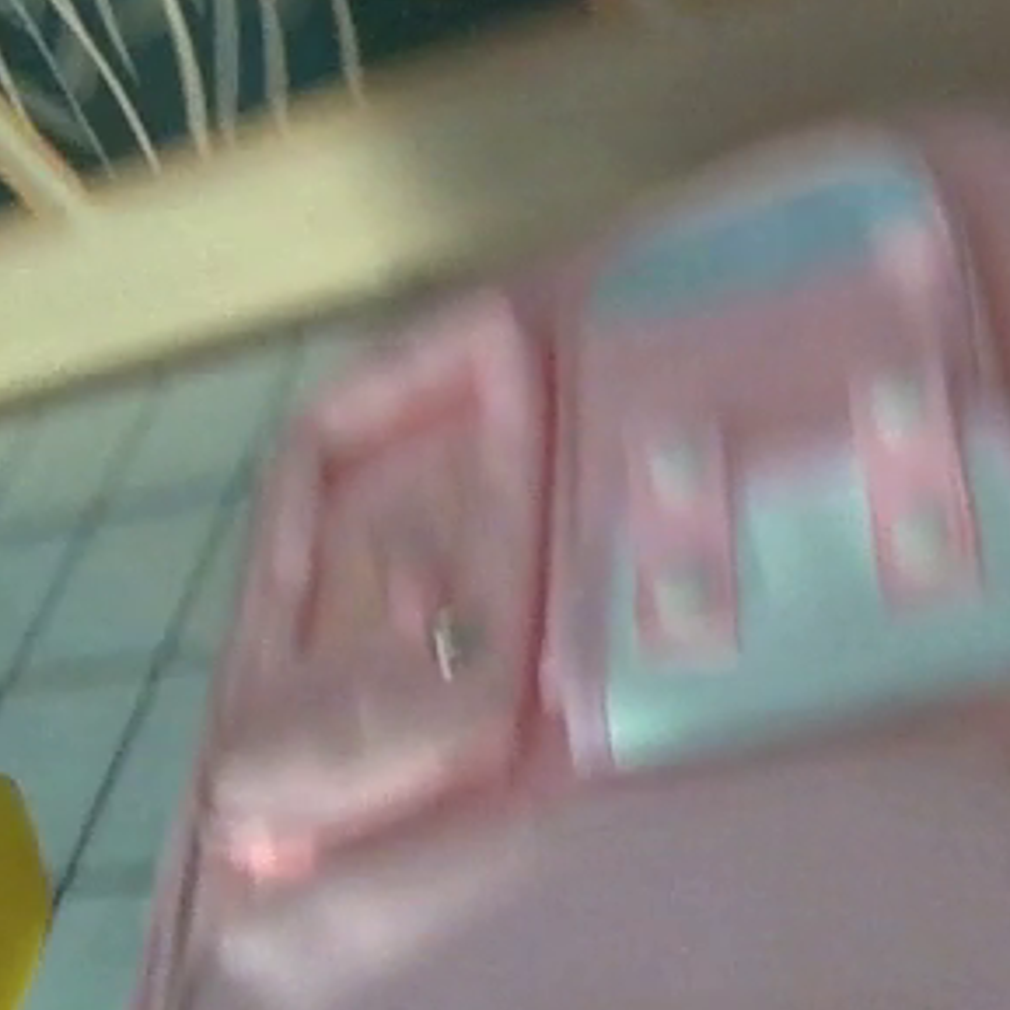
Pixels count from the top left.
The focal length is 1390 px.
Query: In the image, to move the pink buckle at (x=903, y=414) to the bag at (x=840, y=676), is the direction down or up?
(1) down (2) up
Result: (1)
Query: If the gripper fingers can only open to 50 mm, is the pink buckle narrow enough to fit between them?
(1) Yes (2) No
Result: (1)
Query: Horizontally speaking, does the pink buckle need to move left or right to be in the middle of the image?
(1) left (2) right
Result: (1)
